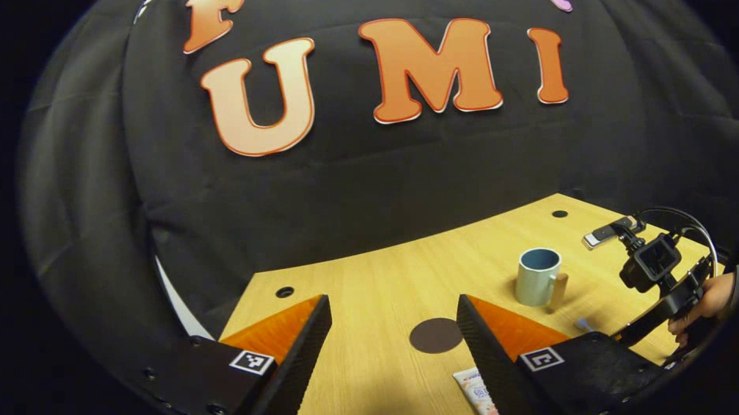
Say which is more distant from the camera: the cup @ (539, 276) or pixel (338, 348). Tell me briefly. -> Pixel (338, 348), I'd say.
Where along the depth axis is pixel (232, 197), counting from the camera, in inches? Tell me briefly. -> Roughly 27.2 inches from the viewpoint.
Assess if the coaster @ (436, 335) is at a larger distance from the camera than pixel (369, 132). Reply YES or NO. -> NO
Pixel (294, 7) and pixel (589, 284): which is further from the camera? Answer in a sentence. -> Pixel (294, 7) sits farther back.
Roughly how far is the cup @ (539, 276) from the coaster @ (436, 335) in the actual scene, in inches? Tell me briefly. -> Roughly 9.3 inches.
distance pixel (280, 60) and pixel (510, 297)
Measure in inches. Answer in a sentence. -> My estimate is 34.3 inches.
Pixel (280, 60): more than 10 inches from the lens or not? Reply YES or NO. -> YES
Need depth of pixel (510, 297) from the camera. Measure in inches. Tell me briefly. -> Around 18.0 inches.
